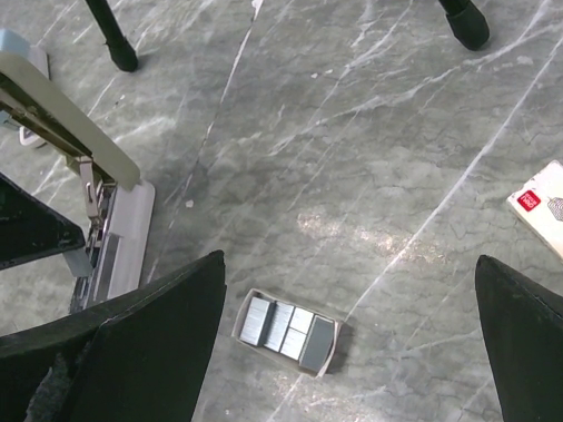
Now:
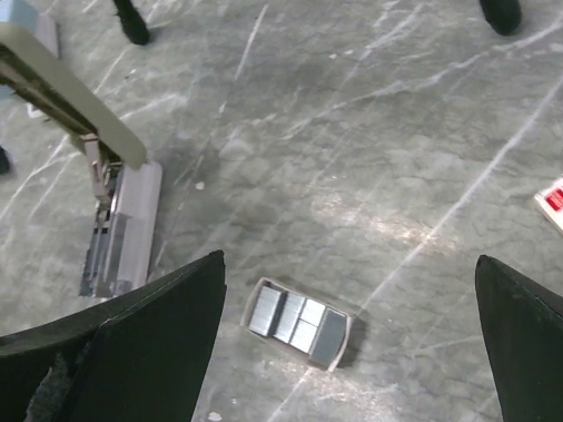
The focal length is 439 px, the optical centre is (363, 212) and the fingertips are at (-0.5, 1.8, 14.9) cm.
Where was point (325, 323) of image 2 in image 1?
[314, 330]
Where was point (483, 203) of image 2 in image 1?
[460, 207]
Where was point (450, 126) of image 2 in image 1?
[426, 137]
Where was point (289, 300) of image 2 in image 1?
[279, 309]
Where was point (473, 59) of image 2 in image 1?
[446, 73]
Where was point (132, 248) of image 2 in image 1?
[123, 267]
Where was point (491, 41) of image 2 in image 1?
[462, 56]
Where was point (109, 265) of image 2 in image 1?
[100, 284]
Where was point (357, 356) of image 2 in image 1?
[346, 361]
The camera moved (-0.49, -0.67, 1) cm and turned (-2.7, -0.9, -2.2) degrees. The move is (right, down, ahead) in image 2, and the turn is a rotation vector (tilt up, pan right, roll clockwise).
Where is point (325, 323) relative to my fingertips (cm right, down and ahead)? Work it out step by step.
Same point in image 1: (314, 330)
Lens distortion: small
Corrected for the turn = (314, 330) rotated by (2.7, 0.9, 2.2) degrees = (317, 306)
Disparity in y = 306 − 323 = -17 px
Pixels from centre = 306 − 212 = 94 px
Depth = (focal length × move down − pixels from centre × move ahead) ÷ disparity = (439 × (-0.67) − 94 × 1) ÷ (-17) = (-294.13 − 94) ÷ (-17) = -388.13 ÷ (-17) = 22.8 cm
Right of the camera = (x − centre x) × depth ÷ focal length = (325 − 363) × 22.8 ÷ 439 = -2.0 cm
Down from the camera = (y − centre y) × depth ÷ focal length = (323 − 212) × 22.8 ÷ 439 = 5.8 cm
Offset = (right, down, depth) − fingertips = (-2.0, 5.8, 22.8) − (-0.5, 1.8, 14.9) = (-1.5, 4.0, 7.9) cm
Is that point where the fingertips would close? no
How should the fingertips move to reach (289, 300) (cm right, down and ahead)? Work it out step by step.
Same point in image 1: (279, 309)
Lens distortion: small
Corrected for the turn = (279, 309) rotated by (2.7, 0.9, 2.2) degrees = (284, 284)
Disparity in y = 284 − 300 = -16 px
Pixels from centre = 284 − 212 = 72 px
Depth = (focal length × move down − pixels from centre × move ahead) ÷ disparity = (439 × (-0.67) − 72 × 1) ÷ (-16) = (-294.13 − 72) ÷ (-16) = -366.13 ÷ (-16) = 22.9 cm
Right of the camera = (x − centre x) × depth ÷ focal length = (289 − 363) × 22.9 ÷ 439 = -3.9 cm
Down from the camera = (y − centre y) × depth ÷ focal length = (300 − 212) × 22.9 ÷ 439 = 4.6 cm
Offset = (right, down, depth) − fingertips = (-3.9, 4.6, 22.9) − (-0.5, 1.8, 14.9) = (-3.4, 2.8, 8.0) cm
Is that point where the fingertips would close? no
